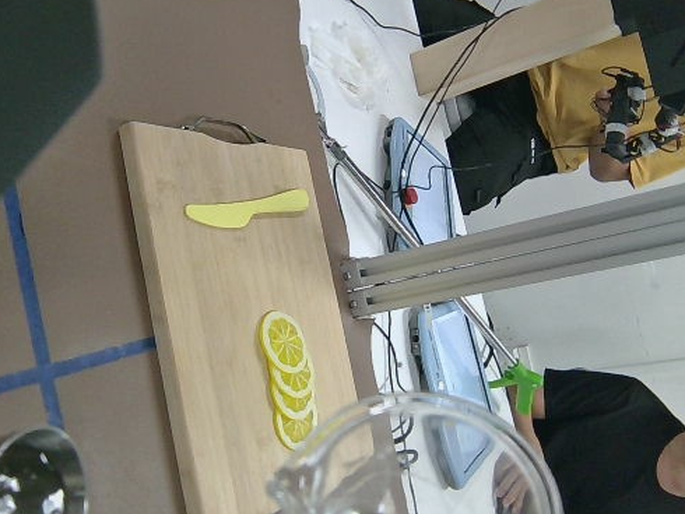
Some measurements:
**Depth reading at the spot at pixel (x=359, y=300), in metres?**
0.723 m.

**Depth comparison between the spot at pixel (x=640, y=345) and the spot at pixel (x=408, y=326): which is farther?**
The spot at pixel (x=640, y=345).

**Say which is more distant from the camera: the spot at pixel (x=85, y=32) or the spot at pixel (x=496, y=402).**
The spot at pixel (x=496, y=402).

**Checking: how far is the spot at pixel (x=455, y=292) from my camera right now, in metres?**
0.668 m.

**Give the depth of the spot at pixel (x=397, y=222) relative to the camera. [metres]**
1.038 m.

